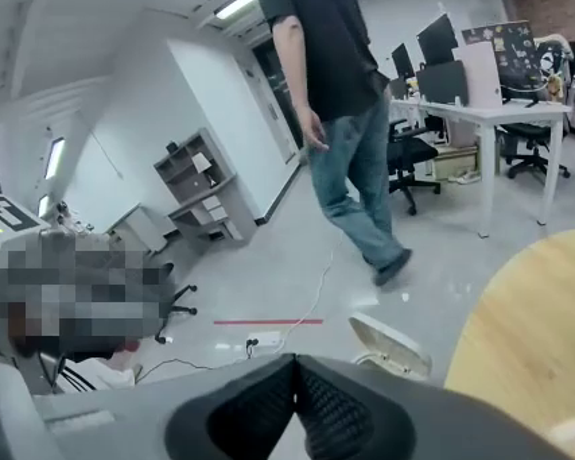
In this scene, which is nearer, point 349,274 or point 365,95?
point 365,95

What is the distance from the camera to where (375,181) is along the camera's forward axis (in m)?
0.939

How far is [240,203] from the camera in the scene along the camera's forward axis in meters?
2.324

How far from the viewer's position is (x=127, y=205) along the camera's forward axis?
290.4 cm

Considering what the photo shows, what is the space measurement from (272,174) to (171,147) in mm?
1413

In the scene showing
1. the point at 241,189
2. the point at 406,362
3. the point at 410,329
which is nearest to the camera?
the point at 406,362

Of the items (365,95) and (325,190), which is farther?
(325,190)

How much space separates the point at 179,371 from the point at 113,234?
9.341ft

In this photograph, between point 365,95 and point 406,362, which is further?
point 365,95

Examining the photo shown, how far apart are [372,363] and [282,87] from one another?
4618 millimetres

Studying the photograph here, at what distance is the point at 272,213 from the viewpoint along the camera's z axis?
269.2 cm

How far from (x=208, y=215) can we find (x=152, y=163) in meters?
1.031

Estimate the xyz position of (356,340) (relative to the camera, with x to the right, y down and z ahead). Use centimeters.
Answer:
(34.1, 54.1, 88.1)

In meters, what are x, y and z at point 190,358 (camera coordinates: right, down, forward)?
(-0.711, 0.903, 1.214)

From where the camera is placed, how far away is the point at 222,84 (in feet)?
7.658

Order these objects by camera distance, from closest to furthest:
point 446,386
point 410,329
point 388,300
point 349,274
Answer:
point 446,386, point 410,329, point 388,300, point 349,274

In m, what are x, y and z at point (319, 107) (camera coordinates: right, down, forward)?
(0.114, -0.451, 0.695)

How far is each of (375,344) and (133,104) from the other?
10.375ft

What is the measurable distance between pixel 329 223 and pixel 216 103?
1.886 m

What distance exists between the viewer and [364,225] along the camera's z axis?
915 millimetres

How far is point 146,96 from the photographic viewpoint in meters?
1.899

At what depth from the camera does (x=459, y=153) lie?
4.838 feet

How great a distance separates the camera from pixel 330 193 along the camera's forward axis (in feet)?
2.950
